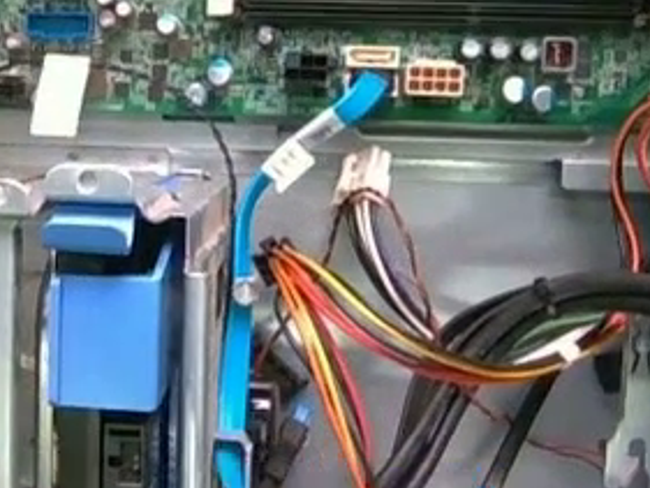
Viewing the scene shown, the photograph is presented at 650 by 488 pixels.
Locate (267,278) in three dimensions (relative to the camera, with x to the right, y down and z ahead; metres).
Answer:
(-0.019, 0.011, 0.298)

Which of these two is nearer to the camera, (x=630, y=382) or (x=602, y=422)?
(x=630, y=382)

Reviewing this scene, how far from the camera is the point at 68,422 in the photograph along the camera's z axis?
18.2cm

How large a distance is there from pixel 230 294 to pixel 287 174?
0.128 feet

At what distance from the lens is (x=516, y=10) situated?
301 millimetres

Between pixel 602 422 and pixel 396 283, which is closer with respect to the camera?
pixel 396 283

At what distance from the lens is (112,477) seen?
0.603ft

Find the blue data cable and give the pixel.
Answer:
(244, 241)

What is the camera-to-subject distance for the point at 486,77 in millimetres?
309

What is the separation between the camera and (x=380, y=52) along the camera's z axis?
0.987 ft

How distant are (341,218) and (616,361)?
0.355 feet

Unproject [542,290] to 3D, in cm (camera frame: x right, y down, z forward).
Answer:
(6.2, 1.3, 27.4)

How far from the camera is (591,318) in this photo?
0.949 ft

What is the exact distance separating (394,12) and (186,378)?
162 mm

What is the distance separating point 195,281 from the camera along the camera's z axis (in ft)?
0.61

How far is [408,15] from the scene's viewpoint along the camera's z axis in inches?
11.82

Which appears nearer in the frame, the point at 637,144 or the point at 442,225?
the point at 637,144

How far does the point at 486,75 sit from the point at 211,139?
0.10 metres
